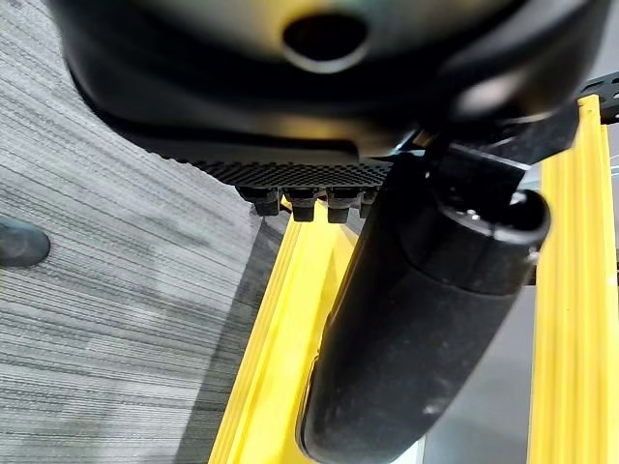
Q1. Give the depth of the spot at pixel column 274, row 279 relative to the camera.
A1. ~0.500 m.

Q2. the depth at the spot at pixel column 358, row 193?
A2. ~0.138 m.

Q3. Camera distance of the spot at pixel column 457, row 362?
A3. ~0.069 m.

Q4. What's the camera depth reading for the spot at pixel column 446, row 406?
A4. ~0.076 m.

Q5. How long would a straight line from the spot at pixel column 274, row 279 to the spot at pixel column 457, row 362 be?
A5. ~0.448 m.

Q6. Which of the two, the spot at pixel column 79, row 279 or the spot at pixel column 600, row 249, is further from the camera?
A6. The spot at pixel column 79, row 279.

